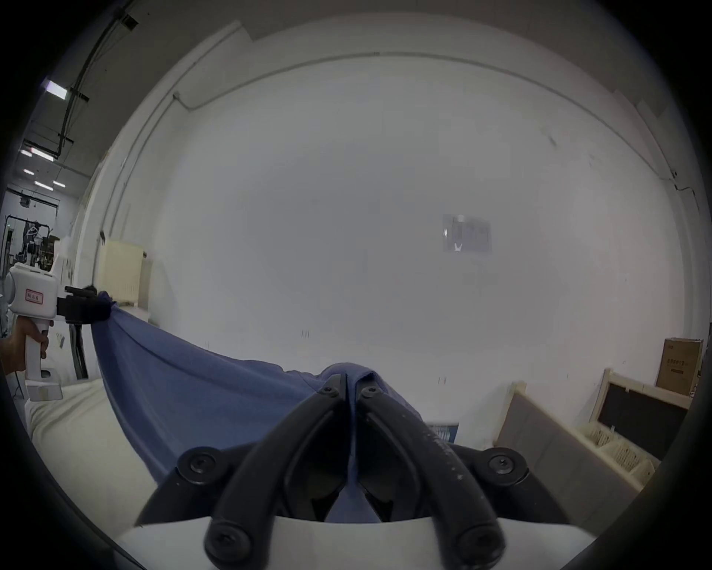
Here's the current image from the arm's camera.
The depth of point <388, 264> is 86.6 centimeters.
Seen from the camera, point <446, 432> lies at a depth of 75.3 centimeters.
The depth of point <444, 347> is 79.7 centimeters.
